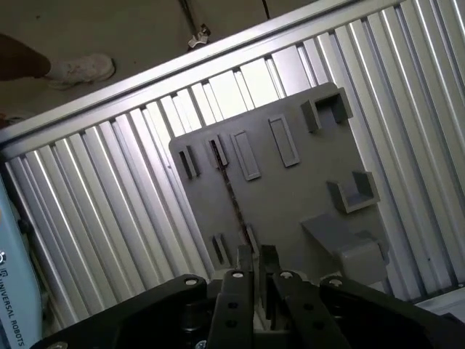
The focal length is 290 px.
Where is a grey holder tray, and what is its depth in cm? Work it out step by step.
Position in the image: (288, 153)
Edge pixels: (253, 109), (312, 278)
Span in pixels = sqrt((312 - 253)**2 + (278 - 109)**2) = 179 px
True span ~ 21.2 cm
Distance from the camera = focal length * true span / span in pixels = 290 * 21.2 / 179 = 34.3 cm
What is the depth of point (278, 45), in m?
0.331
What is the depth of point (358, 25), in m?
0.328
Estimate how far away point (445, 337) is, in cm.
7.5
